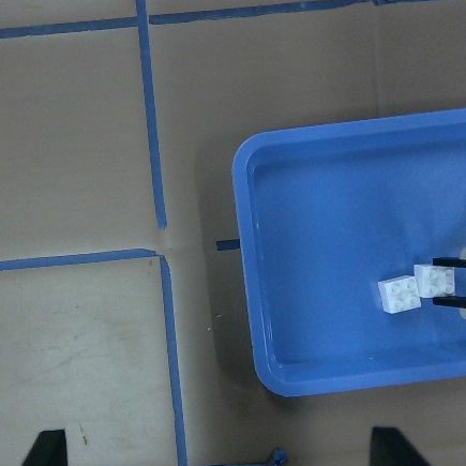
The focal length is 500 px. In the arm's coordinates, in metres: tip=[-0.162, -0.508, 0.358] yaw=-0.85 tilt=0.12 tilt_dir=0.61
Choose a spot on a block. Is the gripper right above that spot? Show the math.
Block: pixel (400, 290)
Going straight down, the gripper lands at: (193, 310)
Gap right in the image ≈ 0.210 m
Gap up in the image ≈ 0.018 m
Image right, in the arm's axes = (cos(yaw), sin(yaw)) = (cos(-0.85), sin(-0.85)) = (0.660, -0.751)
Image up, in the arm's axes = (-sin(yaw), cos(yaw)) = (0.751, 0.660)
Move = gap right × image right + gap up × image up = 0.210 × (0.660, -0.751) + 0.018 × (0.751, 0.660) = (0.152, -0.146) m
Target = tip + move = (-0.162, -0.508) + (0.152, -0.146) = (-0.010, -0.654) m
Distance to move = √(0.152² + (-0.146)²) = 0.211 m
Lined up (within 0.02 m)? 0.211 ≥ 0.02, so no
